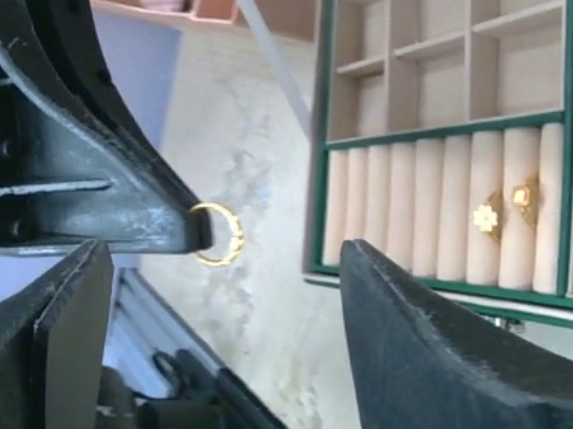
Query: I need to know which is nearer the camera, point (467, 29) or point (168, 172). Tell me briefly.
Result: Pretty sure it's point (168, 172).
Query: Out of point (260, 212) and point (64, 251), which one is the farther away? Tell me briefly.
Result: That would be point (260, 212).
Query: Note to self: check how much farther point (284, 327) is from the camera than point (109, 224). Roughly is fine. Tell me briefly.
Result: 27 cm behind.
Query: From this vantage point, how far off is point (97, 192)? Roughly is fine. Tell me briefly.
Result: Its depth is about 22 cm.
Query: Based on this photo, what's the distance between point (467, 29) and point (168, 172)? Roughly is fine. Tell me briefly.
Result: It comes to 15 cm.
